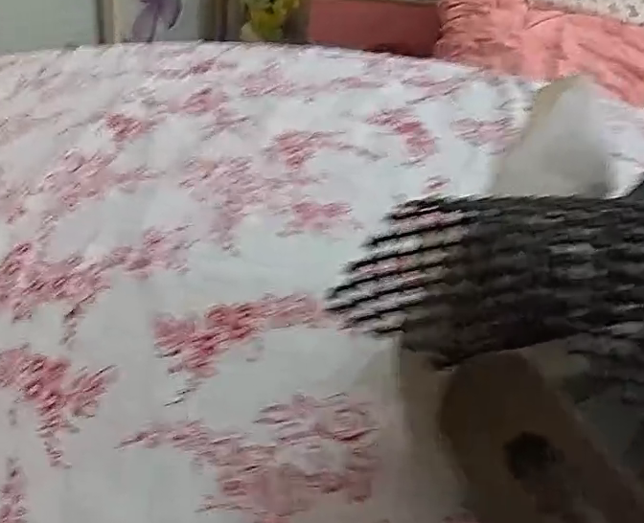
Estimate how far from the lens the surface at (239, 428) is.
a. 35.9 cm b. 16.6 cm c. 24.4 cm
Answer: b
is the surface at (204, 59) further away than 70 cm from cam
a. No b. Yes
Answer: a
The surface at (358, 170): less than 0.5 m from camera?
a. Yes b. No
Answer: a
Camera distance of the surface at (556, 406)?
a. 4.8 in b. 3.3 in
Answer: a
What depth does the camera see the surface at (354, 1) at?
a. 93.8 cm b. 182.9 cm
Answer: b
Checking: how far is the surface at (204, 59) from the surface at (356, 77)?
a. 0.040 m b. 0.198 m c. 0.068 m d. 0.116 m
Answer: d
